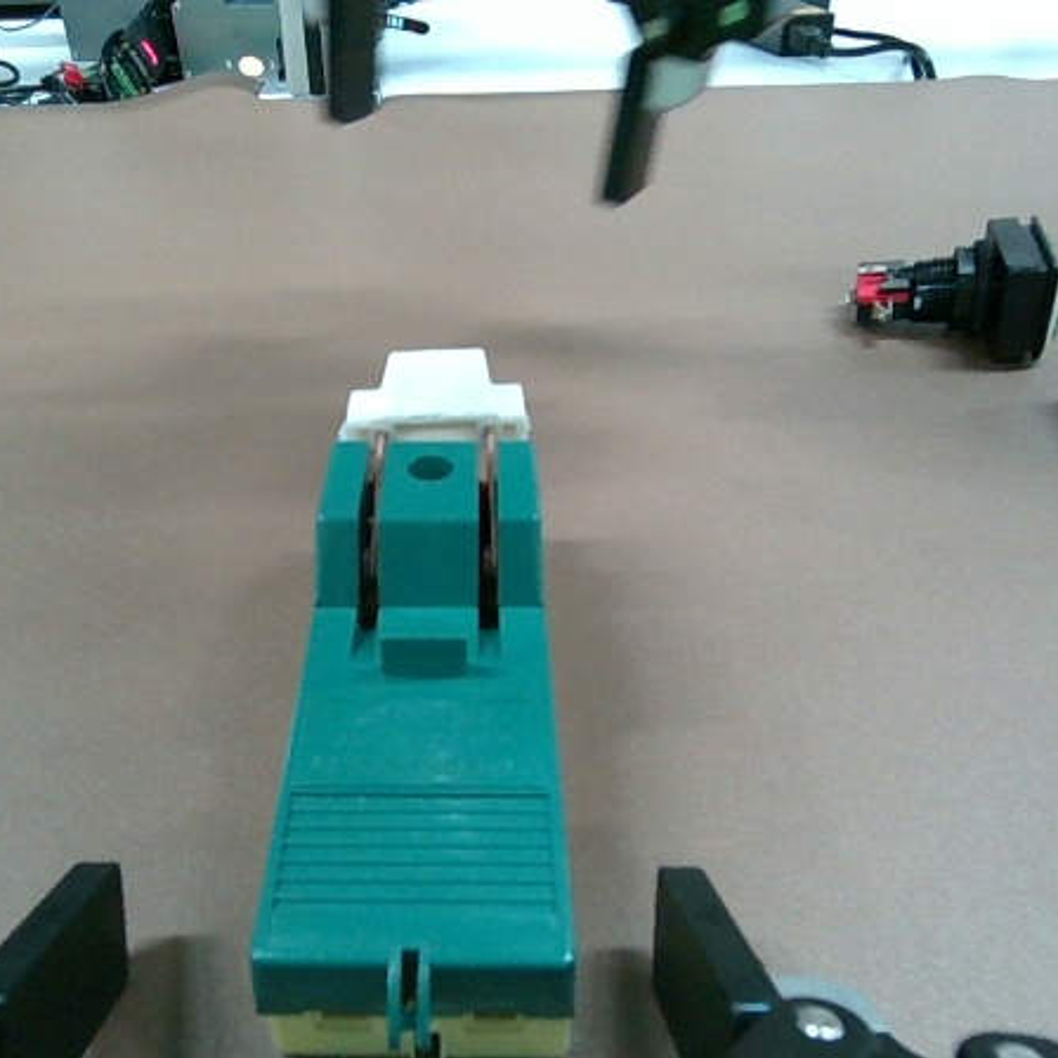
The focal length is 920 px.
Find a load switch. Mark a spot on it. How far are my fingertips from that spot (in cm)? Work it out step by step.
Where the fingertips would meet: pixel (391, 923), depth ≈ 16.4 cm
Load switch: pixel (419, 759), depth ≈ 14.3 cm
Ahead = object depth - fingertip depth = 14.3 - 16.4 = -2.1 cm
Right of the fingertips ≈ 0.6 cm
Down from the fingertips ≈ -3.4 cm
Straight-line distance = √(ahead² + right² + down²) = √((-2.1)² + 0.6² + (-3.4)²) = 4.0 cm
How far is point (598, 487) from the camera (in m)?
0.258
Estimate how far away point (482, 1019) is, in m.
0.126
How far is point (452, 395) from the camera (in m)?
0.198
